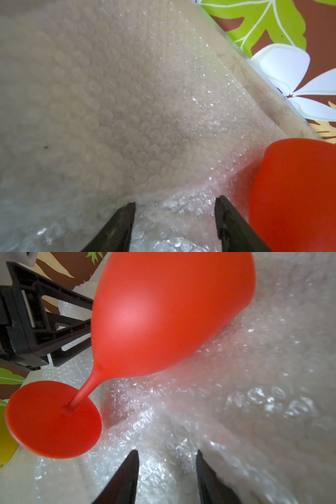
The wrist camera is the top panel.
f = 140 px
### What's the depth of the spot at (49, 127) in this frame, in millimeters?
86 millimeters

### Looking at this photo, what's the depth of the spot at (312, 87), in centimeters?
22.1 centimeters

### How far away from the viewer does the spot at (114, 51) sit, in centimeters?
10.7 centimeters

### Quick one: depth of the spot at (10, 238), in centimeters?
7.5 centimeters

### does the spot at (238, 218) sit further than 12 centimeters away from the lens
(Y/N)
N

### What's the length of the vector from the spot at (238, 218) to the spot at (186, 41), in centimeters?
14.2 centimeters

